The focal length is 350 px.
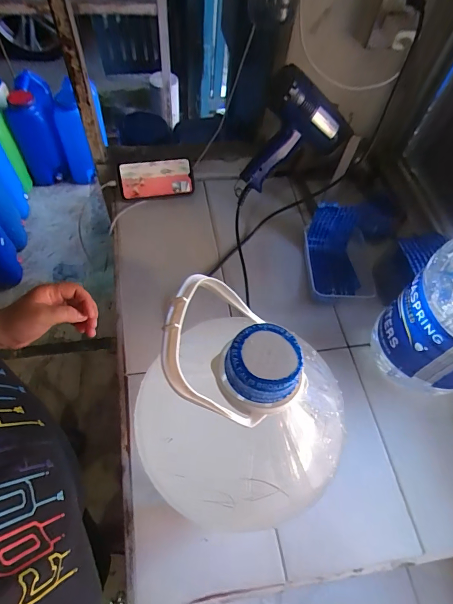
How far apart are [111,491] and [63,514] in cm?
101.8

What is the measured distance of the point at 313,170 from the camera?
0.810 m

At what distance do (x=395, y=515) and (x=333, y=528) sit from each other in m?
0.089

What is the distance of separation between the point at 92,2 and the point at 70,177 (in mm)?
712

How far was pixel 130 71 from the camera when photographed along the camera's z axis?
174.9cm

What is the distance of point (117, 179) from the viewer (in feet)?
2.396

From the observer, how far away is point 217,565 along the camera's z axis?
0.440 m

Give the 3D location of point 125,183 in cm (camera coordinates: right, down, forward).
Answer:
(-20.5, -23.7, 73.2)

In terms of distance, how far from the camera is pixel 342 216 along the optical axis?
0.720 meters

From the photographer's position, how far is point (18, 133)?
153.8 centimetres

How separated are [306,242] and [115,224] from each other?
1.248 feet

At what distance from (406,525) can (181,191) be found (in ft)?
2.293

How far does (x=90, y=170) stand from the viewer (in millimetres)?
1716

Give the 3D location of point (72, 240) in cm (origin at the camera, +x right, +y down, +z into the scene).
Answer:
(-71.4, -27.9, 163.8)

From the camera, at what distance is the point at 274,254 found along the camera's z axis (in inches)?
29.94

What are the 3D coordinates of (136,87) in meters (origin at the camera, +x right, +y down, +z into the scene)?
(-0.440, -1.033, 1.811)

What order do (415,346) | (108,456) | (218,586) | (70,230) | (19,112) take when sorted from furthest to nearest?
(70,230)
(19,112)
(108,456)
(415,346)
(218,586)

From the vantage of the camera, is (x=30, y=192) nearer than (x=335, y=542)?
No

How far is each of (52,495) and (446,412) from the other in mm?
623

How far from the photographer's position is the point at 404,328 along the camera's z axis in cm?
52.7

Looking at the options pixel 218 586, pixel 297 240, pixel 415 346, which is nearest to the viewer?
pixel 218 586

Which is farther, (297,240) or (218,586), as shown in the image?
(297,240)

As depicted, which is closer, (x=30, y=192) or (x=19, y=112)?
(x=19, y=112)
